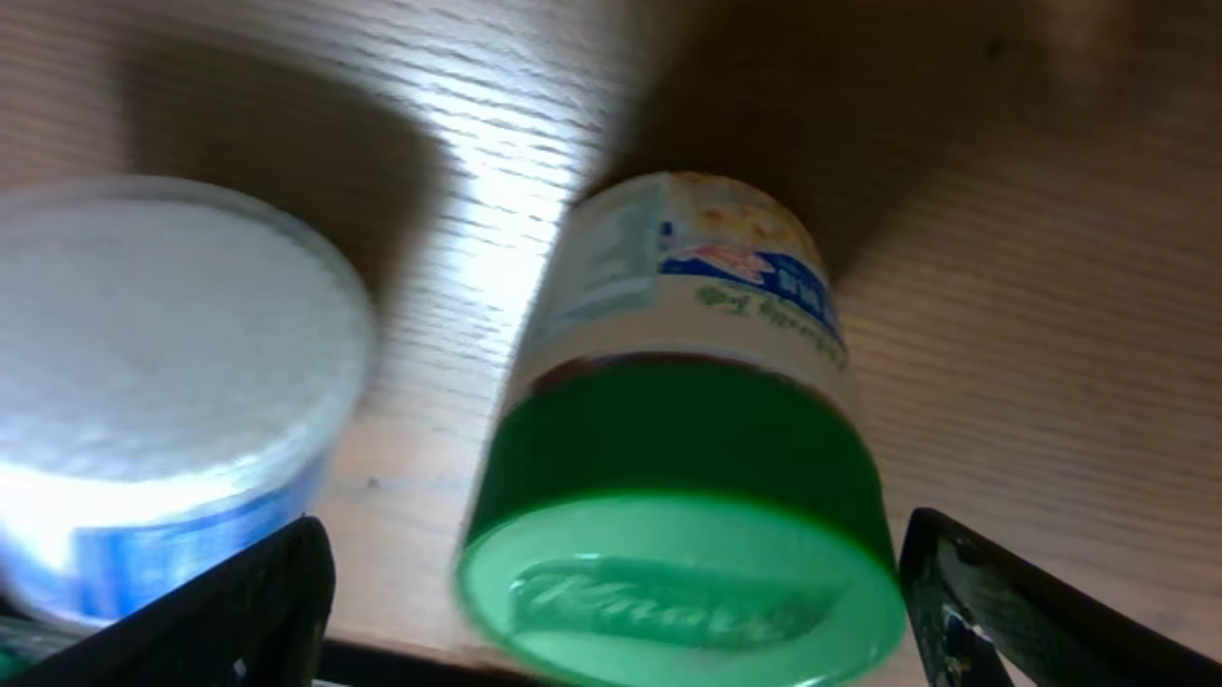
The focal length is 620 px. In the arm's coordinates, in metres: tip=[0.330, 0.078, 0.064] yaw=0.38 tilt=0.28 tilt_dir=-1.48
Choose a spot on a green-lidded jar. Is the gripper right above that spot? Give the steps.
Green-lidded jar: at (676, 562)
Spot straight below the gripper: (603, 568)
Offset right in the picture ≈ 0.010 m
Offset up in the picture ≈ 0.013 m
Picture right, in the arm's axes = (cos(yaw), sin(yaw)) = (cos(0.38), sin(0.38)) = (0.929, 0.371)
Picture up, in the arm's axes = (-sin(yaw), cos(yaw)) = (-0.371, 0.929)
Move = offset right × picture right + offset up × picture up = 0.010 × (0.929, 0.371) + 0.013 × (-0.371, 0.929) = (0.004, 0.016) m
New position = tip + move = (0.330, 0.078) + (0.004, 0.016) = (0.334, 0.094) m
Length of the move = √(0.004² + 0.016²) = 0.016 m
Lined up (within 0.02 m)? 0.016 < 0.02, so yes
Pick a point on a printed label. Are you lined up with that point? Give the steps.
Printed label: at (684, 275)
Spot straight below the gripper: (603, 568)
Offset right in the picture ≈ 0.010 m
Offset up in the picture ≈ 0.030 m
Picture right, in the arm's axes = (cos(yaw), sin(yaw)) = (cos(0.38), sin(0.38)) = (0.929, 0.371)
Picture up, in the arm's axes = (-sin(yaw), cos(yaw)) = (-0.371, 0.929)
Move = offset right × picture right + offset up × picture up = 0.010 × (0.929, 0.371) + 0.030 × (-0.371, 0.929) = (-0.002, 0.032) m
New position = tip + move = (0.330, 0.078) + (-0.002, 0.032) = (0.328, 0.110) m
Length of the move = √((-0.002)² + 0.032²) = 0.032 m
Lined up (within 0.02 m)? 0.032 ≥ 0.02, so no
